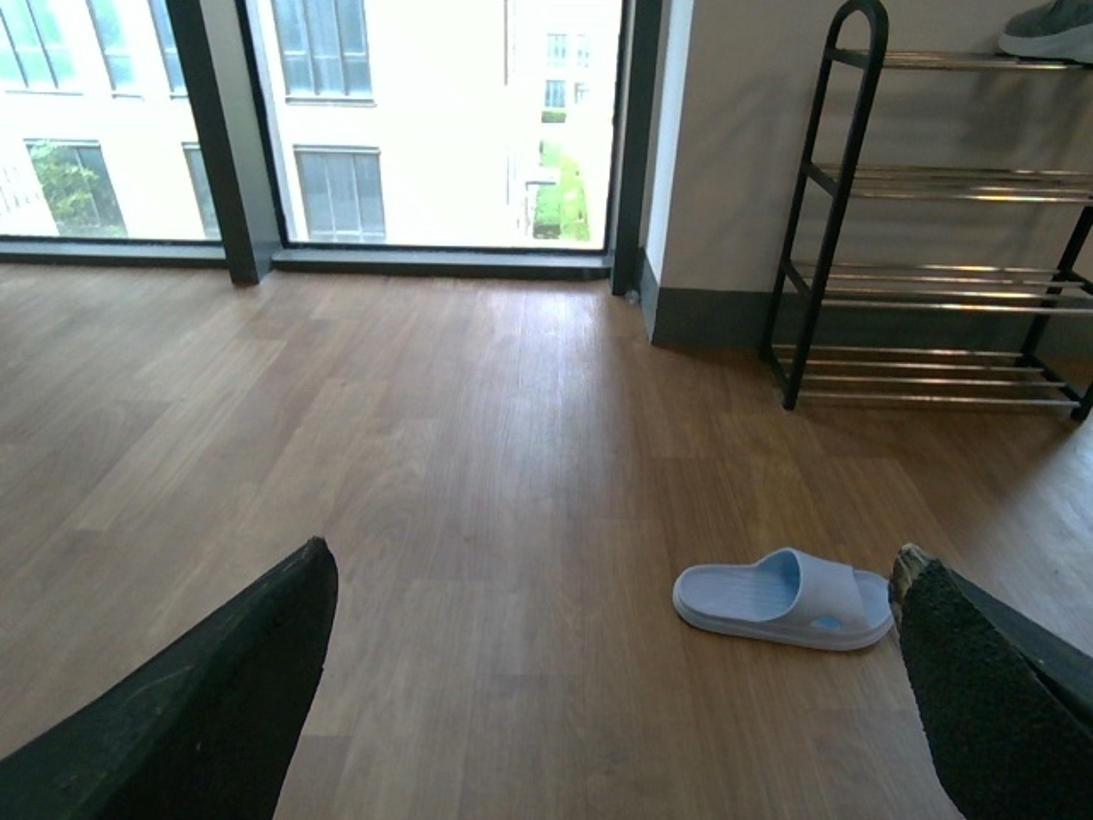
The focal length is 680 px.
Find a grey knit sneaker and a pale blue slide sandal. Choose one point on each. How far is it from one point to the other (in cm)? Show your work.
Grey knit sneaker: at (1056, 29), depth ≈ 94.7 cm
Pale blue slide sandal: at (798, 598), depth ≈ 70.5 cm
Difference across the image ≈ 85.8 cm
Depth difference = 94.7 - 70.5 = 24.2 cm
Distance = √(difference across the image² + depth difference²) = √(85.8² + 24.2²) = 89.1 cm
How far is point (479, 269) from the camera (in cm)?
166.0
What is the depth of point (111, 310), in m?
1.437
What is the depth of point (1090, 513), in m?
0.893
